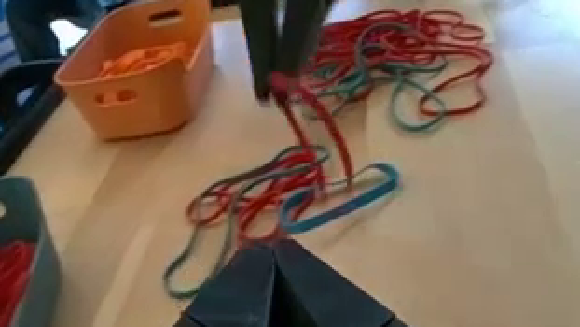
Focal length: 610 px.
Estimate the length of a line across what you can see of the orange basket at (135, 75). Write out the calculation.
True size ~ 12.5 cm
Edges: (57, 83), (211, 55)
Size in the image = sqrt((211 - 57)**2 + (83 - 55)**2) = 157 px
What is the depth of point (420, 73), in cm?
43.5
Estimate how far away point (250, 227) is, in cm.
34.9
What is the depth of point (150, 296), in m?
0.325
